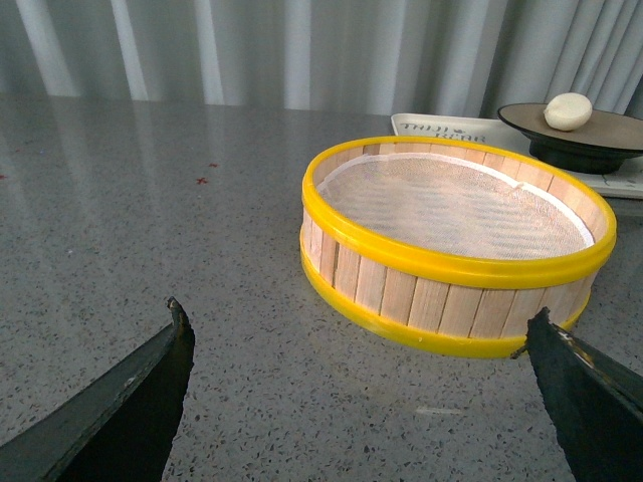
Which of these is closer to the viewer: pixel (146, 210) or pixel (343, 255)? Pixel (343, 255)
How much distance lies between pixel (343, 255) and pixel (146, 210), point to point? 22.6 centimetres
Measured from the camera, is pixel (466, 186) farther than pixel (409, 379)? Yes
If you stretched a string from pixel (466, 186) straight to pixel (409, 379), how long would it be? 22.1 centimetres
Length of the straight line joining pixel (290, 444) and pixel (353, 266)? 10.2 centimetres
